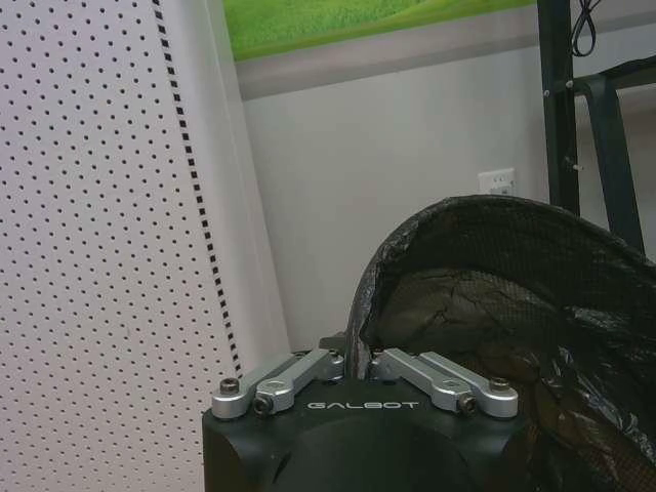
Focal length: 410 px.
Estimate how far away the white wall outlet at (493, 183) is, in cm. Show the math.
True size ≈ 8.1 cm
Edges: (479, 185), (514, 181)
Apparent size = √((514 − 479)² + (185 − 181)²) = 35 px
Distance from the camera = focal length × true size / apparent size = 410 × 8.1 / 35 = 94.9 cm
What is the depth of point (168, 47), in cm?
42.4
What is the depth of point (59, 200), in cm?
44.4
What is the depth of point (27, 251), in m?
0.457
